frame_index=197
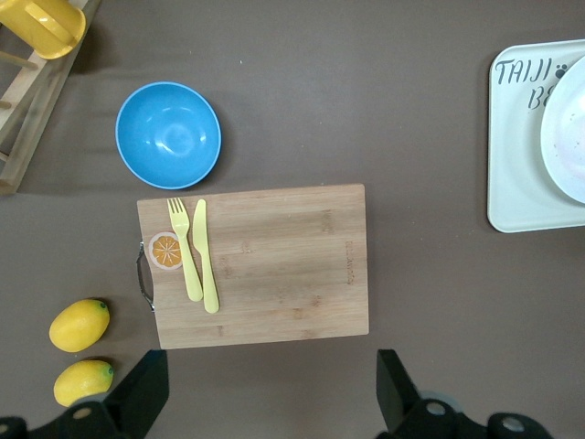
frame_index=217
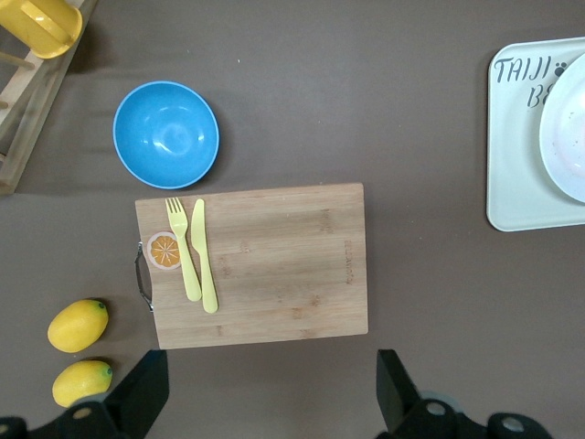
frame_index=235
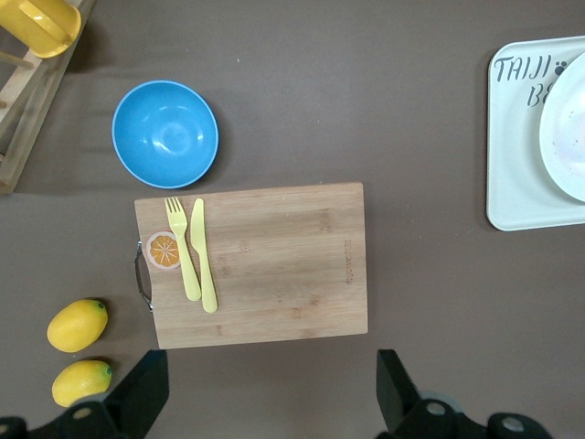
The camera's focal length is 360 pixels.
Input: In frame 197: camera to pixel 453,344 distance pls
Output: 577mm
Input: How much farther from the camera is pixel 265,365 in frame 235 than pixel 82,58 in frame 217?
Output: 95mm
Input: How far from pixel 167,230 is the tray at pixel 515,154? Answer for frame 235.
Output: 521mm
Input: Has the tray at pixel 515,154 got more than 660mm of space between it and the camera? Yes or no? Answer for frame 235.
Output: no
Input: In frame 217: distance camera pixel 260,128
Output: 504mm
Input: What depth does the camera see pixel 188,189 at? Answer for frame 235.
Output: 517mm
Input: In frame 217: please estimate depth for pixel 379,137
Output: 511mm
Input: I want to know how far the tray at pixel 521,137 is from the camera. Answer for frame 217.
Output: 512mm
